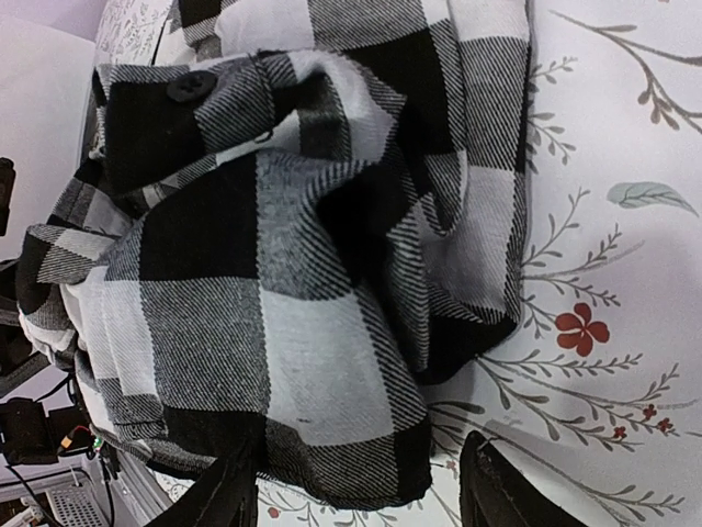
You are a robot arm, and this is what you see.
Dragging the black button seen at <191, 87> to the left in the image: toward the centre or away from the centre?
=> away from the centre
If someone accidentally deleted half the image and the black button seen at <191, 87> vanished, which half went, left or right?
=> left
